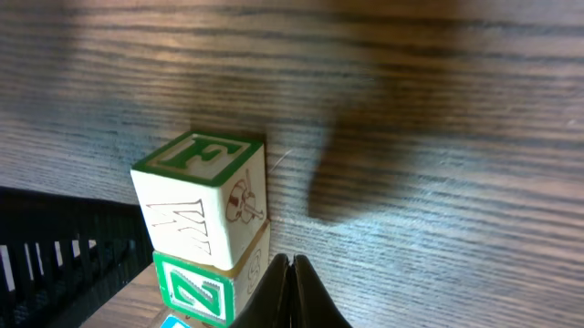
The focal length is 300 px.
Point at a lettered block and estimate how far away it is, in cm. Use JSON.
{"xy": [199, 179], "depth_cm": 7.7}
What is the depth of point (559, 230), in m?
0.079
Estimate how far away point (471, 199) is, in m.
0.083
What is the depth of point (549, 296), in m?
0.089
